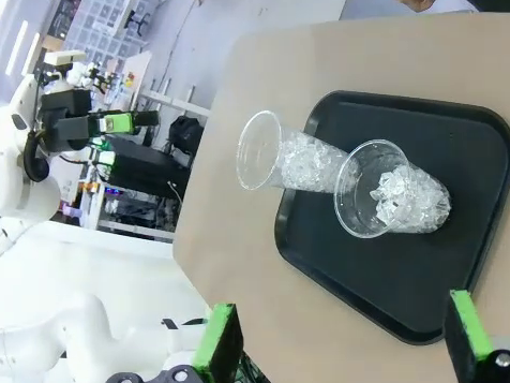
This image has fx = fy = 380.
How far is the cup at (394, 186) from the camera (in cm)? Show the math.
True span ≈ 10.7 cm
Edge pixels: (335, 192), (439, 182)
Span in pixels = √((439 - 335)² + (192 - 182)²) = 104 px
Distance = focal length × true span / span in pixels = 380 × 10.7 / 104 = 39.1 cm
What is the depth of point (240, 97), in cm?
81.4
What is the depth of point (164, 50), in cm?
475.1
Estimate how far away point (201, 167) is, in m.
0.89
